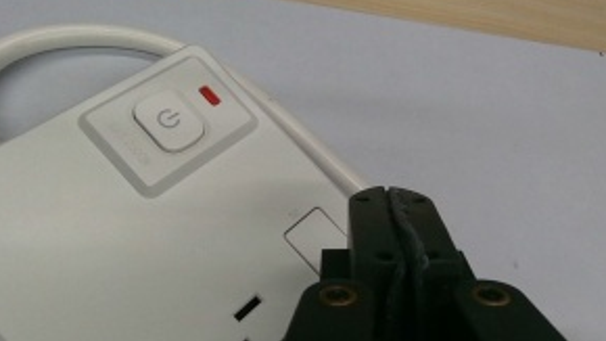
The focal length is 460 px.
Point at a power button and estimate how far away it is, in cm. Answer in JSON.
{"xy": [168, 120], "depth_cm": 12.1}
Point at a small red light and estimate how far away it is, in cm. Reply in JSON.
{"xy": [205, 91], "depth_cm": 12.8}
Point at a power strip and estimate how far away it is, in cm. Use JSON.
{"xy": [126, 237], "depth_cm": 11.1}
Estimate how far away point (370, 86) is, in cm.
17.9
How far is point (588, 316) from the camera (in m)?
0.173
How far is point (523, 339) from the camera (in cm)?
6.4
